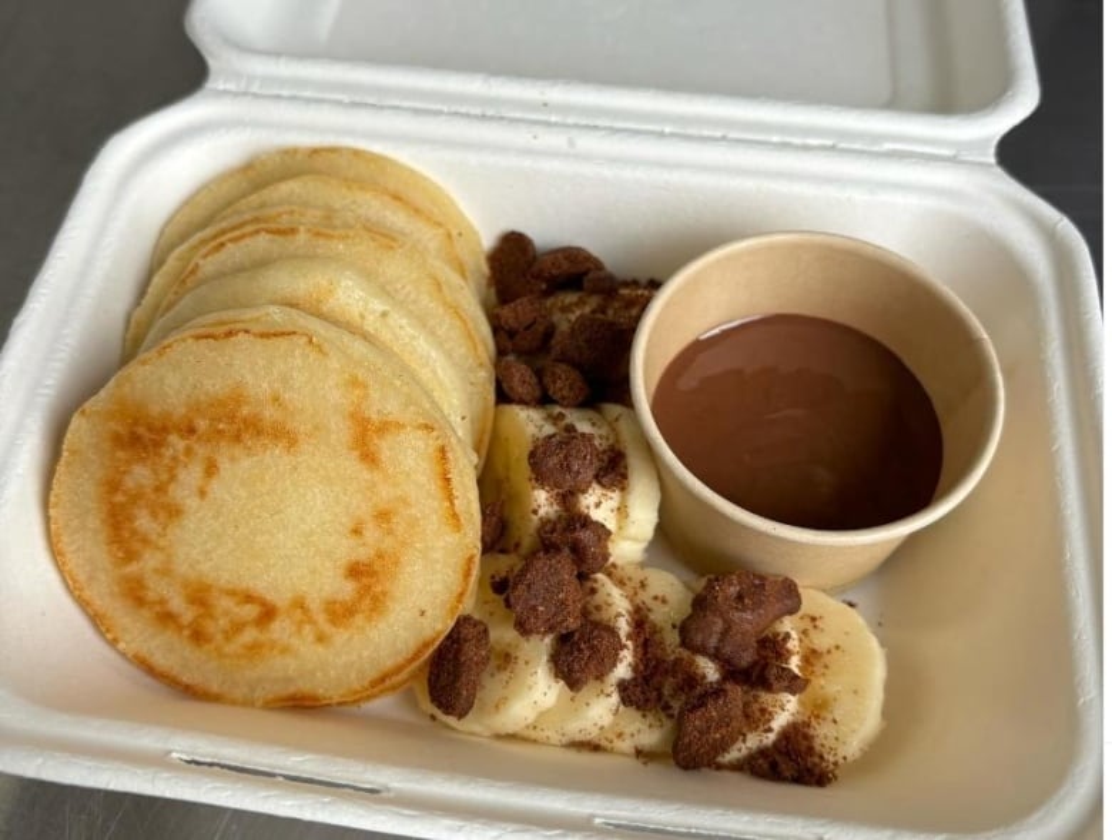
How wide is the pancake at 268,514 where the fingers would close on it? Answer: Something like 0.080 m.
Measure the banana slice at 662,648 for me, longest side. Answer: Best guess, 0.035 m.
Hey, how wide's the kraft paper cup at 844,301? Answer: About 0.074 m.
